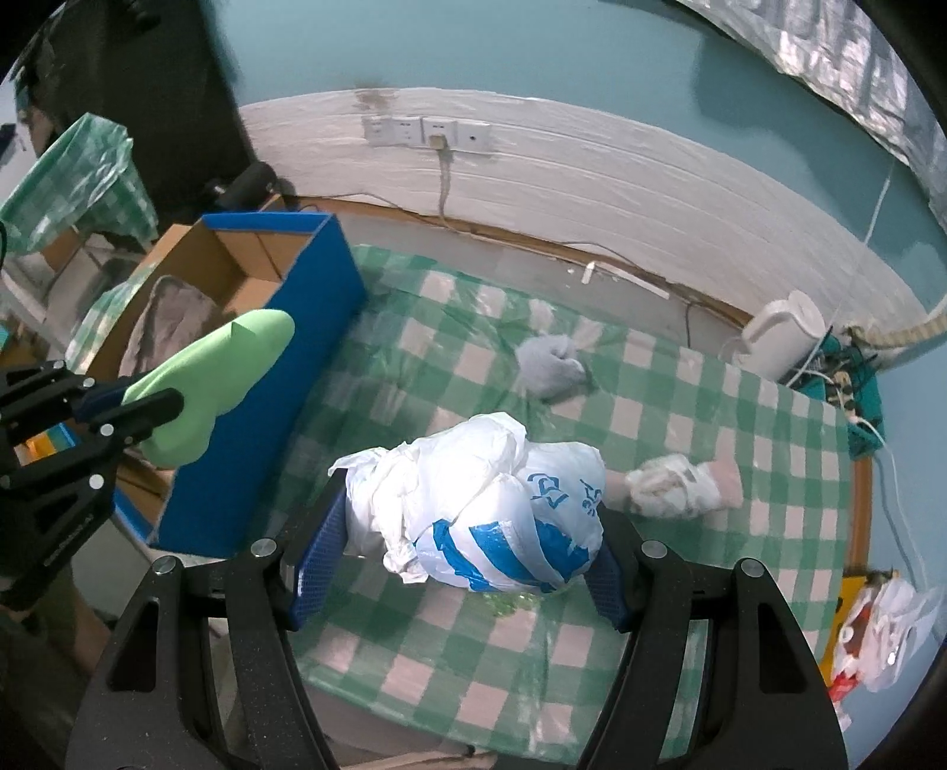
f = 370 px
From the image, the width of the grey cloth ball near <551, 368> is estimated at 1.9 in.
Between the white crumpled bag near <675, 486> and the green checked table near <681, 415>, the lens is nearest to the white crumpled bag.
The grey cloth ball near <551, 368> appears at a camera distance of 10.9 in.
